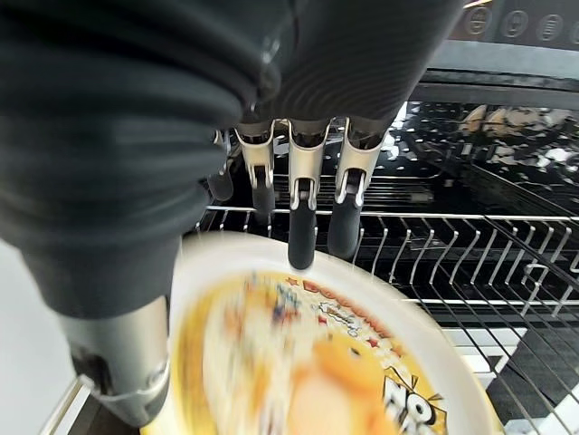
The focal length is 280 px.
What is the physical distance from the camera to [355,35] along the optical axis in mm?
59

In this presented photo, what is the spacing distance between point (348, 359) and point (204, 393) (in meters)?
0.10

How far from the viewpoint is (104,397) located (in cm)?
7.1

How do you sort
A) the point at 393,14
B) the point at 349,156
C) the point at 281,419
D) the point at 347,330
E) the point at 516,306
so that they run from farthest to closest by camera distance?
the point at 516,306 → the point at 347,330 → the point at 281,419 → the point at 349,156 → the point at 393,14

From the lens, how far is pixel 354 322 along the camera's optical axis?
200 millimetres

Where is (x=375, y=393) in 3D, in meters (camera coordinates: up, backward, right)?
(-0.100, -0.179, 0.062)

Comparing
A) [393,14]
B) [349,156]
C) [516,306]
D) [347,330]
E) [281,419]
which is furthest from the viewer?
[516,306]

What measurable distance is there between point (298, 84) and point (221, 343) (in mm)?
168

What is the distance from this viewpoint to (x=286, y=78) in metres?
0.07

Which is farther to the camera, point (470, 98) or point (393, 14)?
point (470, 98)

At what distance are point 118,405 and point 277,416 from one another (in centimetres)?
12.2

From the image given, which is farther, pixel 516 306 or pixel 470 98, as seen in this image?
pixel 516 306

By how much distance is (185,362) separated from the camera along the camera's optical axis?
0.589ft

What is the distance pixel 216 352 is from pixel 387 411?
11.2 centimetres

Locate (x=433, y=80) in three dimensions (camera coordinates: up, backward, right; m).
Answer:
(0.108, -0.198, 0.110)

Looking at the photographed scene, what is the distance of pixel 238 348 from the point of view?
7.50 inches

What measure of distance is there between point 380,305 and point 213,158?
0.18 metres

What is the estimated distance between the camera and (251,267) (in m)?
0.22

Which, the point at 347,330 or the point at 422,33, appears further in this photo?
the point at 347,330

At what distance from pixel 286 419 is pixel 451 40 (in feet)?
0.85

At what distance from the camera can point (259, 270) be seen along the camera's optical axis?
0.735 ft

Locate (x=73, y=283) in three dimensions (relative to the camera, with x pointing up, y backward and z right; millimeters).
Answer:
(-9, -53, -38)

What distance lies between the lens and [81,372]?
0.224ft
